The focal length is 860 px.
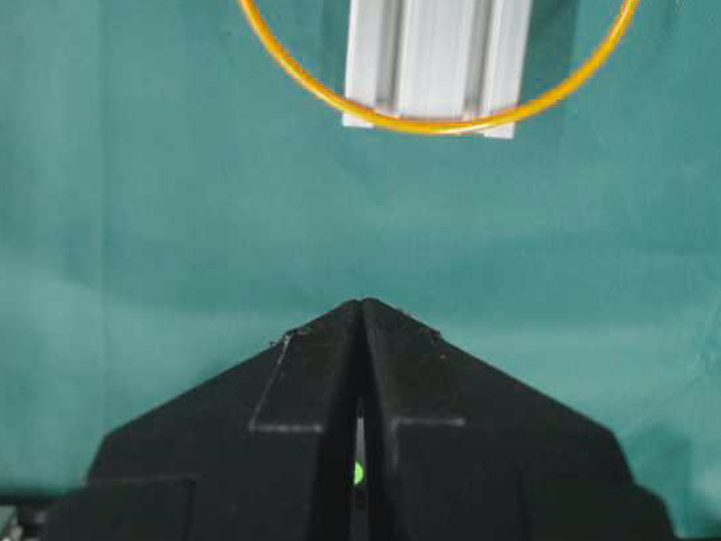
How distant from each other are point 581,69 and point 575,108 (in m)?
0.03

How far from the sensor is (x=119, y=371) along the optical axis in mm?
369

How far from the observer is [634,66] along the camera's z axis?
0.33m

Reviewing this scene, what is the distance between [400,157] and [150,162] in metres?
0.10

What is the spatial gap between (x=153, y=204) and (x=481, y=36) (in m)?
0.14

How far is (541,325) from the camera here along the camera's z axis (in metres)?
0.36

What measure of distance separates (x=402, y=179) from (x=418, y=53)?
59 millimetres

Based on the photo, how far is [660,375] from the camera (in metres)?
0.37

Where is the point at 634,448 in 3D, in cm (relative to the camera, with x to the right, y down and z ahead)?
(12.1, 7.9, 38.0)

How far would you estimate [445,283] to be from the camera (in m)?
0.36

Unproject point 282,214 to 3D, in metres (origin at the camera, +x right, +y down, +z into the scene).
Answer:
(-0.031, -0.023, 0.346)

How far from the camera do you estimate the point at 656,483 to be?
1.264ft

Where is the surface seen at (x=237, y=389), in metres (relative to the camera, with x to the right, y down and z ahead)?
(-0.013, 0.013, 0.094)

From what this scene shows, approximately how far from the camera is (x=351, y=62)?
297 mm

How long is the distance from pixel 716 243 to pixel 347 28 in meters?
0.17

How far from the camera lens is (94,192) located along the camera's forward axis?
343 millimetres

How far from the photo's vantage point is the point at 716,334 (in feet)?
1.19

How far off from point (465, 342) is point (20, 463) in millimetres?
205
